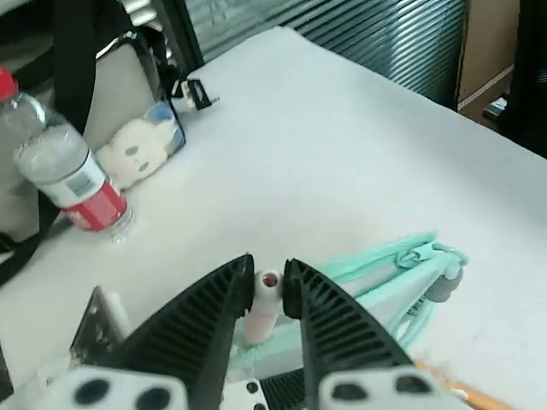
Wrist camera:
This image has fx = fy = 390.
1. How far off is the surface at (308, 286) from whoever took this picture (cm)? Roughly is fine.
12 centimetres
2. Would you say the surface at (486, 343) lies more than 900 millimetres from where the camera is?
nope
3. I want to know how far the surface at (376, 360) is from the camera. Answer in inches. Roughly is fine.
3 inches
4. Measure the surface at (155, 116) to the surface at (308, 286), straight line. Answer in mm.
366 millimetres
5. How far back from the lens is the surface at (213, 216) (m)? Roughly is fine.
0.45 metres
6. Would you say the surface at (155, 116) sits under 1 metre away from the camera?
yep
